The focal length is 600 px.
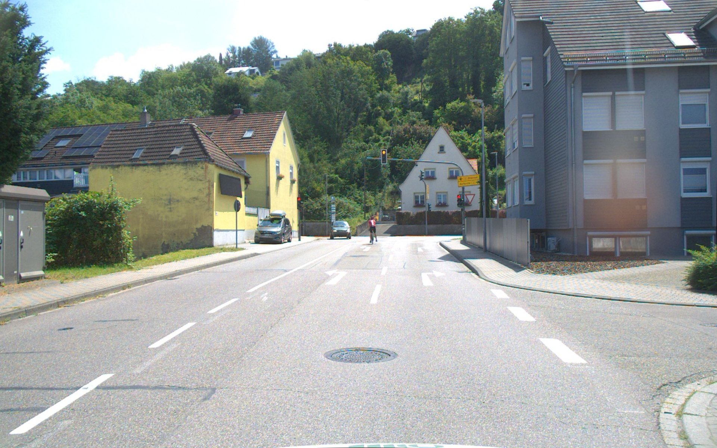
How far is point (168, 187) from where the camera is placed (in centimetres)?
3444

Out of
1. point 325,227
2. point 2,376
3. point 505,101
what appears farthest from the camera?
point 325,227

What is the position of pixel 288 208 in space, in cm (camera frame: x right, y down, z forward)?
(-618, -89, 4894)

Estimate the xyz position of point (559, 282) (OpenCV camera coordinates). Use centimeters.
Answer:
(481, 146, 1486)

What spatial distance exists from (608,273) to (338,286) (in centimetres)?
761

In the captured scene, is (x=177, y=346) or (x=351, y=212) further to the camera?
(x=351, y=212)

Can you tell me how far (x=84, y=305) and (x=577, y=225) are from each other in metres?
18.9

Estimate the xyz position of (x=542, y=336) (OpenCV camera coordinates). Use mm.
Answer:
(2427, 1502, 8207)

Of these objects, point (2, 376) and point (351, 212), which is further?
point (351, 212)

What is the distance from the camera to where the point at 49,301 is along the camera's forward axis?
1171cm

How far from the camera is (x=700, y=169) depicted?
24.1 m

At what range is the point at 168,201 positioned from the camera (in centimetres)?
3442

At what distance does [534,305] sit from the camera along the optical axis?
11.1m

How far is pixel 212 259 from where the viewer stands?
917 inches

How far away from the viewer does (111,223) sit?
18325mm

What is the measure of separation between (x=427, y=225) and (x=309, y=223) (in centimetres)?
1300

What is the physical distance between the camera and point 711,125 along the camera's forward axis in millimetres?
24030

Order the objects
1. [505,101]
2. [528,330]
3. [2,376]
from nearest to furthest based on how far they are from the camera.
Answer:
[2,376] → [528,330] → [505,101]

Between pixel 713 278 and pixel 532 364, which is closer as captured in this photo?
pixel 532 364

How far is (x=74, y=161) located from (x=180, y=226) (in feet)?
63.9

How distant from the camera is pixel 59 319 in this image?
33.6 ft

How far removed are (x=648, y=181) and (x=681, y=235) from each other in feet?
7.90

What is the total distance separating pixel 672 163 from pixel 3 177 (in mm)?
23015
